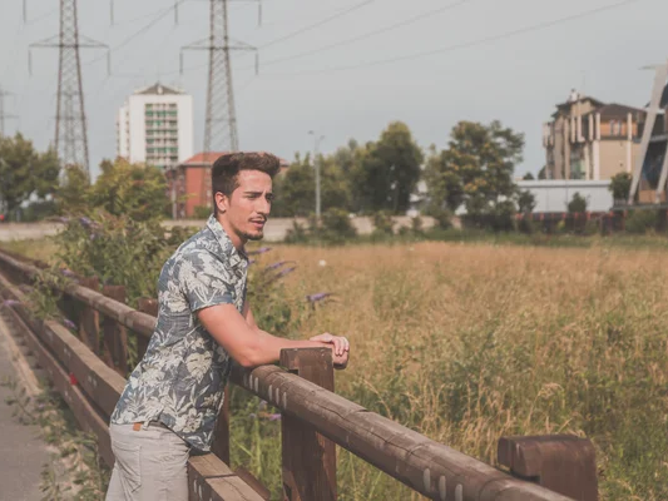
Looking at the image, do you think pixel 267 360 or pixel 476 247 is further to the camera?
pixel 476 247

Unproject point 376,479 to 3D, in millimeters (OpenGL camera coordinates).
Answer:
(221, -1185, -5583)

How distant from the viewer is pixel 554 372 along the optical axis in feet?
26.1

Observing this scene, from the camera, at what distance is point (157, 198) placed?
48.4ft

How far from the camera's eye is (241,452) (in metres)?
6.77

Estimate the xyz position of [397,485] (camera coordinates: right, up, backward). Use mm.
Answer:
(333, -1226, -5622)

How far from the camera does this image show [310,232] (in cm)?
6893

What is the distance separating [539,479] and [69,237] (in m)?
8.71

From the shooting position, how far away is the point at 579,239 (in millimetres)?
42383

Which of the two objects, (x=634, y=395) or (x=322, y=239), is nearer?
(x=634, y=395)

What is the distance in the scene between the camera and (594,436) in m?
7.02

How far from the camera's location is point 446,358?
7.53 metres

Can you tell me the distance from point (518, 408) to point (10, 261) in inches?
355

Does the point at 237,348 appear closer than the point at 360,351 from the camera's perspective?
Yes

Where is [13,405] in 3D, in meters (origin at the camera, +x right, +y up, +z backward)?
(-2.79, -1.34, -9.35)

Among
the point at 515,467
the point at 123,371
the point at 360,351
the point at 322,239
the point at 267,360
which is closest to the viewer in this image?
the point at 515,467

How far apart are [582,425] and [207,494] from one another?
4.09 metres

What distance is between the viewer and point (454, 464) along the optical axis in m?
2.23

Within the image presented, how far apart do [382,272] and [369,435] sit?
17.8 m

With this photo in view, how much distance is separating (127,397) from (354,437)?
1.20 meters

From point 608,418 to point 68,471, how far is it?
3539mm

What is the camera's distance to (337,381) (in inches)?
320

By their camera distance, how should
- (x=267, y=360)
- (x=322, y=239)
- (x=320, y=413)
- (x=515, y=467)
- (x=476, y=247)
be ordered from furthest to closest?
(x=322, y=239), (x=476, y=247), (x=267, y=360), (x=320, y=413), (x=515, y=467)
